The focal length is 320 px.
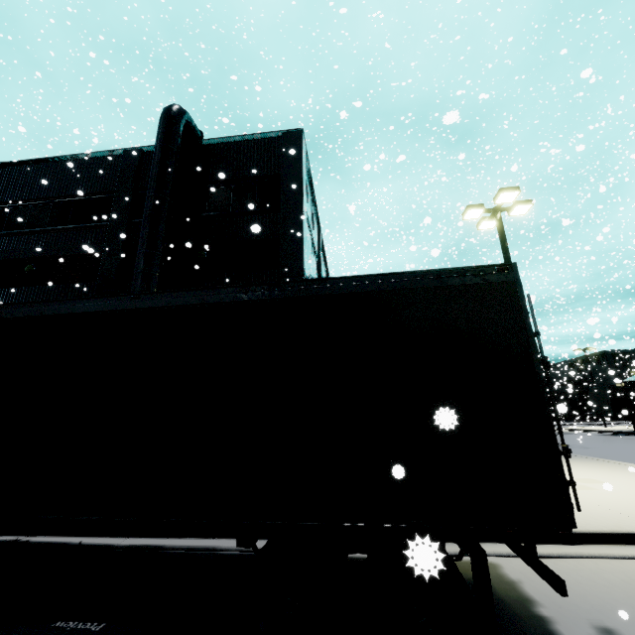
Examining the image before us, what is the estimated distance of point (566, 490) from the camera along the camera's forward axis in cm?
304

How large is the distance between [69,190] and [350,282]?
18.0 m

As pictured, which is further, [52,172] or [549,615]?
[52,172]

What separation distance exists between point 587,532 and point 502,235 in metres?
9.90

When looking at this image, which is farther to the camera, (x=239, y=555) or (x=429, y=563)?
(x=239, y=555)

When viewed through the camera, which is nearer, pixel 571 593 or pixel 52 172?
pixel 571 593

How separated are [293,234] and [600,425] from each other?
63962 millimetres

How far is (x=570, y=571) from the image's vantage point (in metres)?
4.80

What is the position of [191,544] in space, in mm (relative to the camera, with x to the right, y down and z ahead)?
(-2356, 4256, 5961)

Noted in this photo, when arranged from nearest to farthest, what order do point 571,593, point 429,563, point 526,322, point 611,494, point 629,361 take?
point 429,563 < point 526,322 < point 571,593 < point 611,494 < point 629,361

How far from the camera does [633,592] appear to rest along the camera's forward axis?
4.18m

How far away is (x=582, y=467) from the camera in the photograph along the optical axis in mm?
11953

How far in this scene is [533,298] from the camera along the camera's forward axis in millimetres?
7004

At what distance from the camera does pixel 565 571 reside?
4.80m

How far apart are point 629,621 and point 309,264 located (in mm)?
14739

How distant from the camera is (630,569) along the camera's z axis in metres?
4.82

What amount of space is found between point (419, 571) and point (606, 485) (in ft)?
28.7

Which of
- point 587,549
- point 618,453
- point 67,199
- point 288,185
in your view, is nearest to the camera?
point 587,549

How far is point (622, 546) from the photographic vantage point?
5.46 metres

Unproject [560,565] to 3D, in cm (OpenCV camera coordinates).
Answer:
(381, 388, 498)

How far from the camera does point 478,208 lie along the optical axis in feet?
40.7

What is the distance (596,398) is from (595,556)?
35.7m

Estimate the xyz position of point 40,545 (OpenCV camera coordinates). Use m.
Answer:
(-5.38, 4.42, 6.16)
